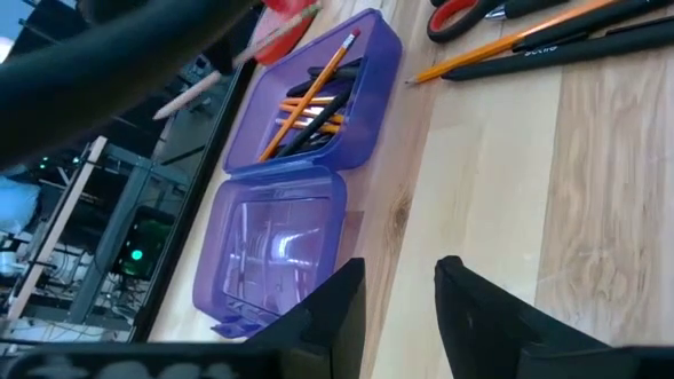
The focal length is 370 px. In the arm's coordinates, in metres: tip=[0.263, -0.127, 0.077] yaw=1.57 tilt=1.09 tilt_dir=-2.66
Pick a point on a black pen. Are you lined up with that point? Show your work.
Black pen: pixel (665, 32)
Going straight down, the gripper lands at: (526, 331)
Error right in the image ≈ 0.096 m
Error up in the image ≈ 0.116 m
Image right, in the arm's axes = (cos(yaw), sin(yaw)) = (cos(1.57), sin(1.57)) = (0.001, 1.000)
Image up, in the arm's axes = (-sin(yaw), cos(yaw)) = (-1.000, 0.001)
Move = error right × image right + error up × image up = 0.096 × (0.001, 1.000) + 0.116 × (-1.000, 0.001) = (-0.116, 0.096) m
New position = tip + move = (0.263, -0.127) + (-0.116, 0.096) = (0.147, -0.031) m
Length of the move = √((-0.116)² + 0.096²) = 0.151 m
Lined up (within 0.02 m)? 0.151 ≥ 0.02, so no
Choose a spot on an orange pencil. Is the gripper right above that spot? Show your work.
Orange pencil: pixel (328, 70)
Going straight down, the gripper lands at: (526, 331)
Error right in the image ≈ -0.114 m
Error up in the image ≈ 0.247 m
Image right, in the arm's axes = (cos(yaw), sin(yaw)) = (cos(1.57), sin(1.57)) = (0.001, 1.000)
Image up, in the arm's axes = (-sin(yaw), cos(yaw)) = (-1.000, 0.001)
Move = error right × image right + error up × image up = -0.114 × (0.001, 1.000) + 0.247 × (-1.000, 0.001) = (-0.247, -0.114) m
New position = tip + move = (0.263, -0.127) + (-0.247, -0.114) = (0.016, -0.241) m
Length of the move = √((-0.247)² + (-0.114)²) = 0.272 m
Lined up (within 0.02 m)? 0.272 ≥ 0.02, so no
